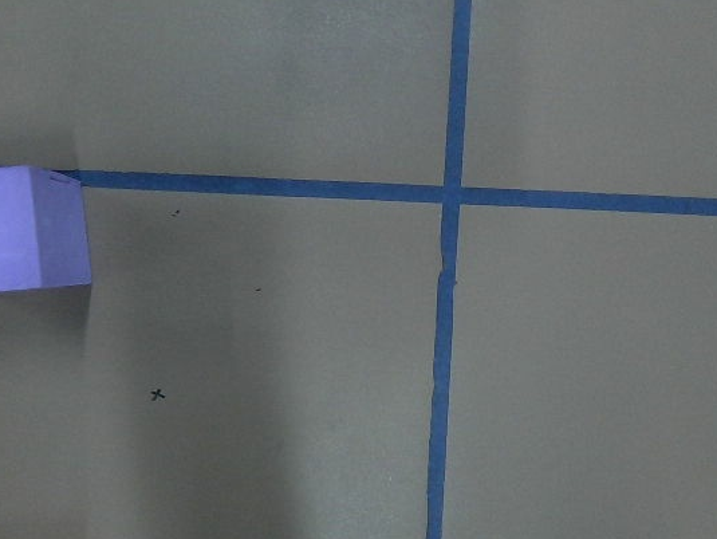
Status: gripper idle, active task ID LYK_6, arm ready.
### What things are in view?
Purple block, blue tape, small dark marks, grey surface

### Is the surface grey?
Yes, it is grey.

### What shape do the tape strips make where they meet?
The tape strips form a cross.

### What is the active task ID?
LYK_6

### which is deeper the spot at pixel 696,467 or the purple block at pixel 4,229
the spot at pixel 696,467

